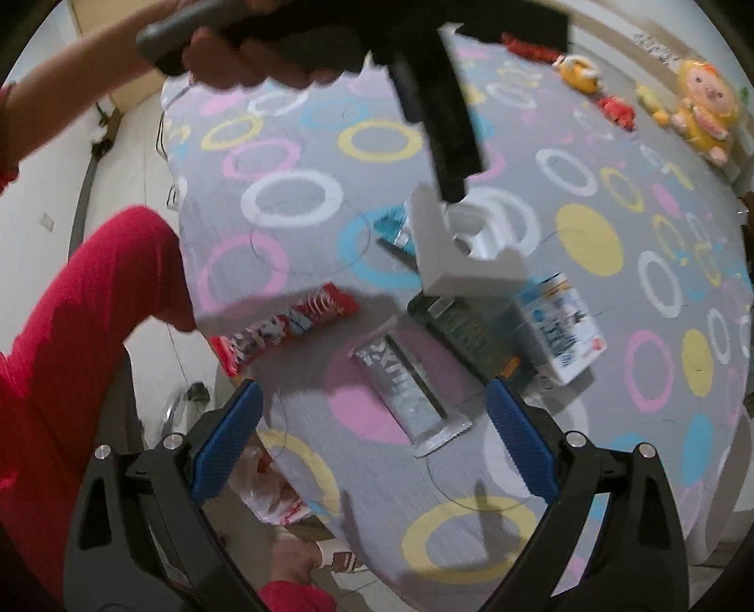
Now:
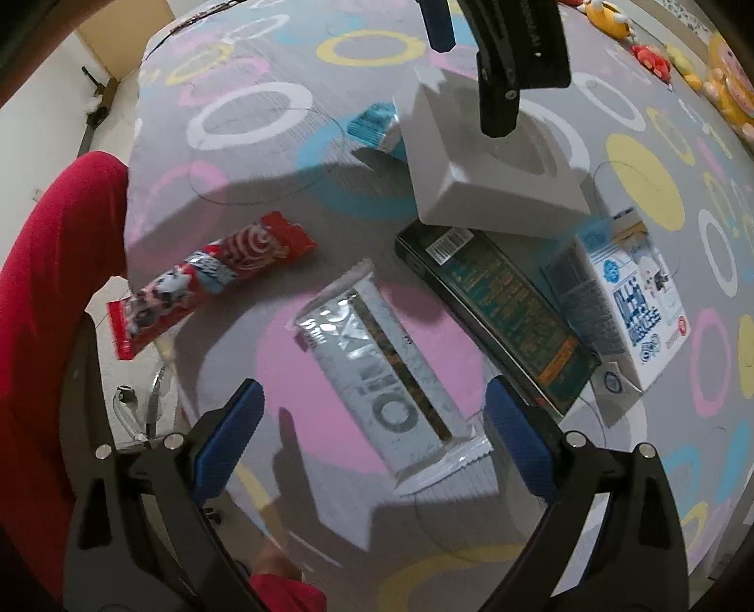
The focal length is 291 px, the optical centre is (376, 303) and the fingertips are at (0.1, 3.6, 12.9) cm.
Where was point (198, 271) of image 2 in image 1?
[290, 321]
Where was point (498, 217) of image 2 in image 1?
[468, 289]
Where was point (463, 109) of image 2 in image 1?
[451, 224]
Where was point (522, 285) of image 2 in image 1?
[484, 327]
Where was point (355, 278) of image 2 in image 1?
[388, 327]
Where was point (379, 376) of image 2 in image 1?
[404, 382]
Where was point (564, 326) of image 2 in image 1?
[511, 350]
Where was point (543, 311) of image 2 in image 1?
[496, 342]
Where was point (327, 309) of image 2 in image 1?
[373, 345]
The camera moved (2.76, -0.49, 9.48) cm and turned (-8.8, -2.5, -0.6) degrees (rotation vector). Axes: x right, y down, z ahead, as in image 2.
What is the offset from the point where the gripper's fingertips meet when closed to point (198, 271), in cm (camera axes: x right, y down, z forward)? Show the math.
Same point in image 1: (290, 321)
Lens distortion: too large to triangulate
Depth by eye ≈ 11.5 cm
Right of the camera ≈ -8.2 cm
Down from the camera ≈ -1.5 cm
From the fingertips = (right, down, depth) - fingertips = (-8.2, -1.5, 11.5) - (0.1, 3.6, 12.9) = (-8.3, -5.1, -1.4) cm
Would closing now pinch that exact spot? no
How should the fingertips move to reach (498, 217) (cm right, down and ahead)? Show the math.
Same point in image 1: (468, 289)
Lens distortion: too large to triangulate
Depth by eye ≈ 11.9 cm
Right of the camera ≈ 5.5 cm
Down from the camera ≈ -3.9 cm
From the fingertips = (right, down, depth) - fingertips = (5.5, -3.9, 11.9) - (0.1, 3.6, 12.9) = (5.4, -7.5, -1.0) cm
Would closing now pinch that exact spot? no
